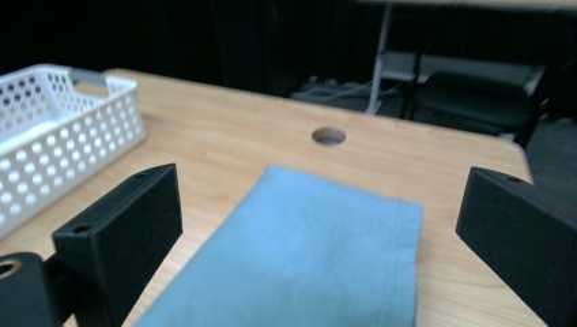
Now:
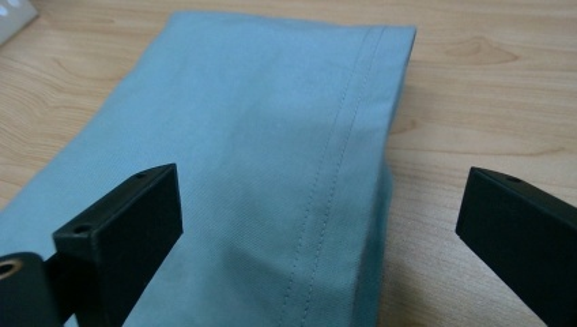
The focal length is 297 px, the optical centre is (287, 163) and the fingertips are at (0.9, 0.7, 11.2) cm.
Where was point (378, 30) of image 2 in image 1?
[404, 204]
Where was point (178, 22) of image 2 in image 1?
[274, 173]
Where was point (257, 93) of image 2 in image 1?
[341, 233]
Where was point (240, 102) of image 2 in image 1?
[330, 237]
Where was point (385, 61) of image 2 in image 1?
[410, 225]
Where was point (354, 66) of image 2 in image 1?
[394, 225]
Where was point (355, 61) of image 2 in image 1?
[395, 223]
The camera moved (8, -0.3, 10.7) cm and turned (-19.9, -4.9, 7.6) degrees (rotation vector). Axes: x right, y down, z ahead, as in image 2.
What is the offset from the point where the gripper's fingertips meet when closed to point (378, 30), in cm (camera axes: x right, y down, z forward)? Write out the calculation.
In image 1: (404, 204)
Lens distortion: small
Corrected for the turn = (404, 204) rotated by (19.9, 4.9, -7.6) degrees = (435, 81)
Parallax in x = 435 - 378 = 57 px
Pixels from centre = 435 - 287 = 148 px
Depth = (focal length × move right - pixels from centre × move ahead) / parallax = (297 × 8 - 148 × 10.7) / 57 = (2376 - 1583.6) / 57 = 792.4 / 57 = 13.9 cm
Right of the camera = (x - centre x) × depth / focal length = (378 - 287) × 13.9 / 297 = 4.3 cm
Down from the camera = (y - centre y) × depth / focal length = (30 - 163) × 13.9 / 297 = -6.2 cm
From the fingertips = (right, down, depth) - fingertips = (4.3, -6.2, 13.9) - (0.9, 0.7, 11.2) = (3.4, -6.9, 2.7) cm
Would the fingertips close on that exact spot? no
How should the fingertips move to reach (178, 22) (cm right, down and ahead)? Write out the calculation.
In image 1: (274, 173)
Lens distortion: small
Corrected for the turn = (274, 173) rotated by (19.9, 4.9, -7.6) degrees = (294, 67)
Parallax in x = 294 - 178 = 116 px
Pixels from centre = 294 - 287 = 7 px
Depth = (focal length × move right - pixels from centre × move ahead) / parallax = (297 × 8 - 7 × 10.7) / 116 = (2376 - 74.9) / 116 = 2301.1 / 116 = 19.8 cm
Right of the camera = (x - centre x) × depth / focal length = (178 - 287) × 19.8 / 297 = -7.3 cm
Down from the camera = (y - centre y) × depth / focal length = (22 - 163) × 19.8 / 297 = -9.4 cm
From the fingertips = (right, down, depth) - fingertips = (-7.3, -9.4, 19.8) - (0.9, 0.7, 11.2) = (-8.2, -10.1, 8.6) cm
Would the fingertips close on that exact spot? no
